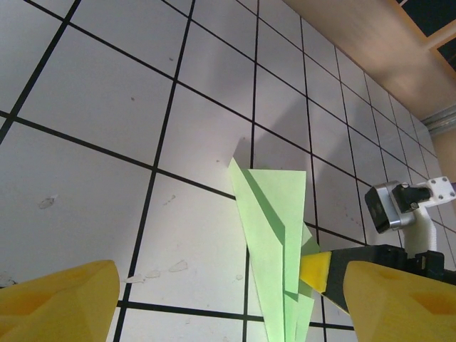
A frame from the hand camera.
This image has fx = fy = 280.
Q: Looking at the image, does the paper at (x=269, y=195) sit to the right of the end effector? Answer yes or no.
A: yes
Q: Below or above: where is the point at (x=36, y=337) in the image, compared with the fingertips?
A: below
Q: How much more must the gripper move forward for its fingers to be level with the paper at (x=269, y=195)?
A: 14.0 centimeters
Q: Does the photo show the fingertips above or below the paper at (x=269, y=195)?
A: below
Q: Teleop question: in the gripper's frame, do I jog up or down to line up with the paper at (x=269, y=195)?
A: down
